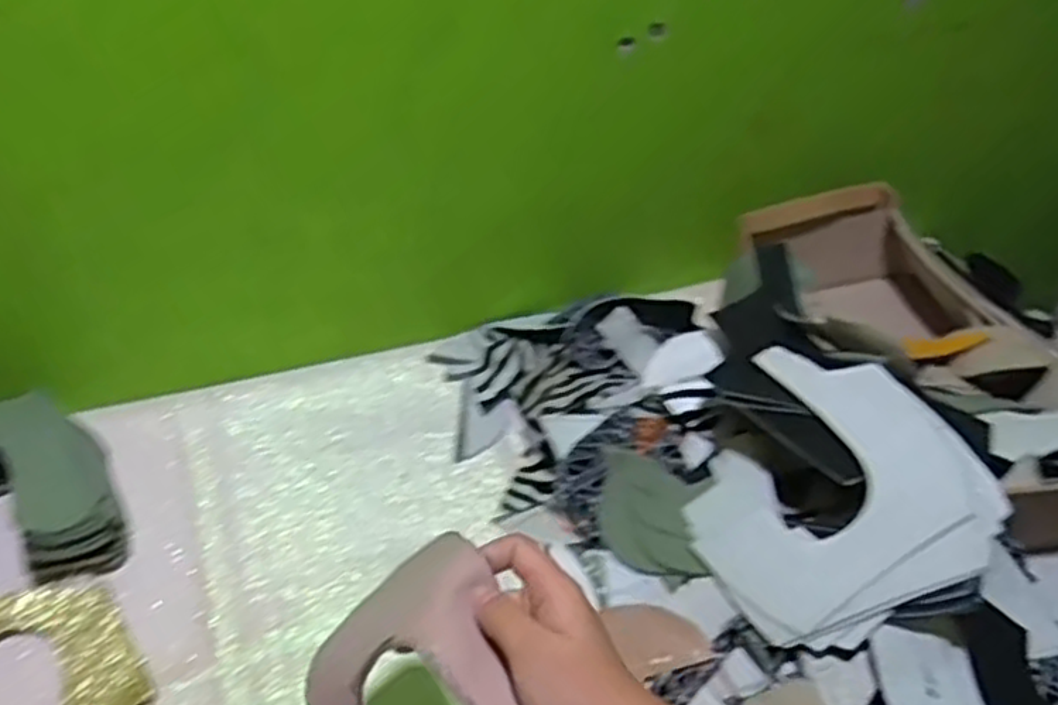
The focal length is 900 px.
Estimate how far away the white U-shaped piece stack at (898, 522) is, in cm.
62.7
